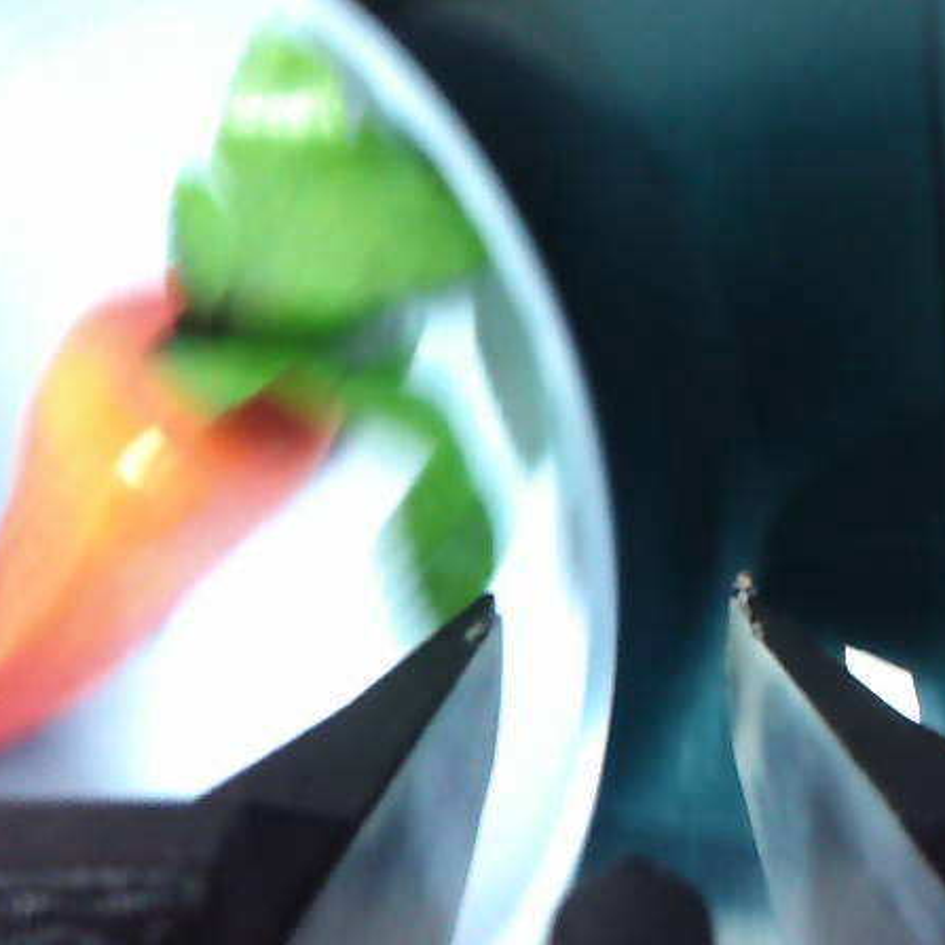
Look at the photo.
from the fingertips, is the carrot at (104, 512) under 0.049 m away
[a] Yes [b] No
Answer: [b]
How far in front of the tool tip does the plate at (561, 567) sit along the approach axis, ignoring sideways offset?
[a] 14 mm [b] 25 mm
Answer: [b]
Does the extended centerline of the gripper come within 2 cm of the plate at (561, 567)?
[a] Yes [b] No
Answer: [a]
